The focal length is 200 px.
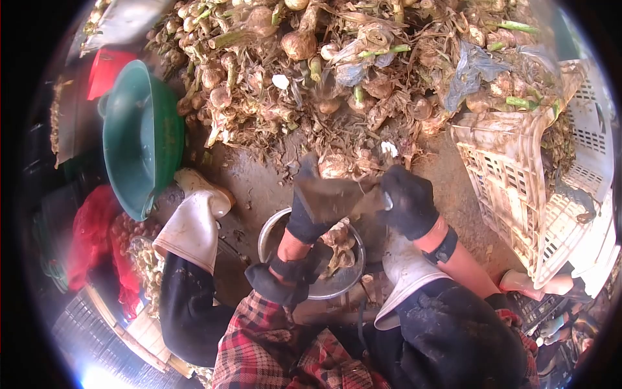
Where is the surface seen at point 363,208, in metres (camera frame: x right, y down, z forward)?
(0.044, 0.009, 0.229)

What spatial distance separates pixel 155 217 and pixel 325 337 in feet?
2.974

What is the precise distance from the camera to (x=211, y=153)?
51.3 centimetres

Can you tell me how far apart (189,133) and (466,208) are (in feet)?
2.794

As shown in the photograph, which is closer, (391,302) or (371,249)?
(391,302)

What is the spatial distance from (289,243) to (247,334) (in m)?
0.142

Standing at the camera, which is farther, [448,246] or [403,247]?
[403,247]

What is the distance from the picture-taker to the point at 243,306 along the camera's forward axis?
262 mm

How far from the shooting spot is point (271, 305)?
0.817 feet

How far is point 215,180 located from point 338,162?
46.8 centimetres

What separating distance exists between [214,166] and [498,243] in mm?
970

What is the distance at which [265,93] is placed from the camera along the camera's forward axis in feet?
1.041

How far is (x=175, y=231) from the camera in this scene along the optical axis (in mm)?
361

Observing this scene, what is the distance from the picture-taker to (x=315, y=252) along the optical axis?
0.942 feet

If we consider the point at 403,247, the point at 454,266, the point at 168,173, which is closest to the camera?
the point at 454,266

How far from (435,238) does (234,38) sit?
1.428 feet

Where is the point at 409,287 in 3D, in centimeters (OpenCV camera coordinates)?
(12.3, 12.7, 25.2)

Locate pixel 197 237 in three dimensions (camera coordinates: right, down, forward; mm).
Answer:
(-300, 86, 395)

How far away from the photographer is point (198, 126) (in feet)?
1.534

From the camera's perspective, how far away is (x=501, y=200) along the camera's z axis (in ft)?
1.007

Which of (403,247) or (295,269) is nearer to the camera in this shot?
(295,269)

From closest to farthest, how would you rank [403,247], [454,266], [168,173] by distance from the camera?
[454,266] → [403,247] → [168,173]

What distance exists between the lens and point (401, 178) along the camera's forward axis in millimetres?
245
